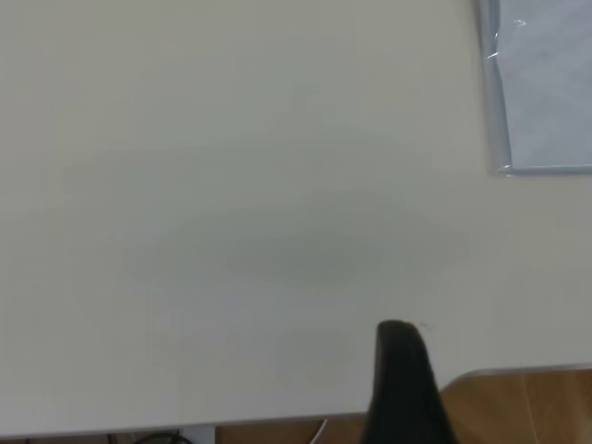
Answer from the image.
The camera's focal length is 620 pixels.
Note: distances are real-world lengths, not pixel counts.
how far between point (326, 88) and point (591, 82)
Tell me briefly.
Roughly 23.2 cm.
What's the distance between point (150, 263) and point (35, 161)? Tell me briefly.
Approximately 13.9 cm.
Which is closer to where the photo was taken from, point (290, 305) or point (291, 125)? Tell me briefly.
Point (290, 305), it seems.
For this image, determine the depth of point (591, 82). Tell me briefly.
55.2 cm or so.
What's the z-distance of point (51, 134) from the camera? Tell me briefly.
Depth: 53.6 cm.
Could you estimate how much farther point (326, 88) is from the camera than point (150, 263)? Tell me briefly.
Point (326, 88) is farther by 7.4 cm.
